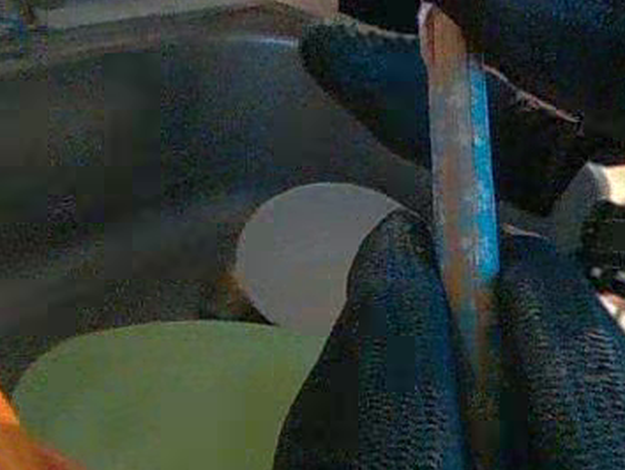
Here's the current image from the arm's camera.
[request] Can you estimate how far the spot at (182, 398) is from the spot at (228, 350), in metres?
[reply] 0.052 m
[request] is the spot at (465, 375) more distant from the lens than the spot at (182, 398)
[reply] Nope
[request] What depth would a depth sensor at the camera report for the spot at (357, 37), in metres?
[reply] 0.138 m
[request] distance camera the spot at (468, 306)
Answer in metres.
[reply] 0.081 m
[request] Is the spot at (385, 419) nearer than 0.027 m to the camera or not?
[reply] Nope
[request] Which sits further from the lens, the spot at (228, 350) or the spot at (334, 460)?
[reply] The spot at (228, 350)
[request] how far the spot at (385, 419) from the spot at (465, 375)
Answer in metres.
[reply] 0.018 m
